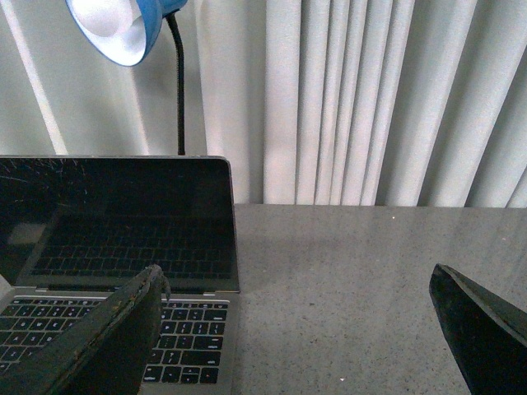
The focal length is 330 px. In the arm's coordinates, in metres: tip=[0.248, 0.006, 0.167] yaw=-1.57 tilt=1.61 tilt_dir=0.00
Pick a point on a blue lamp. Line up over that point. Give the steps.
Blue lamp: pixel (124, 34)
Where the gripper would land: below the picture
Offset right in the picture: about -0.158 m
Offset up in the picture: about 0.319 m
Picture right, in the arm's axes = (cos(yaw), sin(yaw)) = (cos(-1.57), sin(-1.57)) = (0.001, -1.000)
Picture up, in the arm's axes = (-sin(yaw), cos(yaw)) = (1.000, 0.001)
Move = offset right * picture right + offset up * picture up = -0.158 * (0.001, -1.000) + 0.319 * (1.000, 0.001) = (0.319, 0.158) m
New position = tip + move = (0.248, 0.006) + (0.319, 0.158) = (0.567, 0.164) m
Distance to move = sqrt(0.319^2 + 0.158^2) = 0.356 m
Lined up before the move (within 0.02 m)? 0.356 >= 0.02, so no
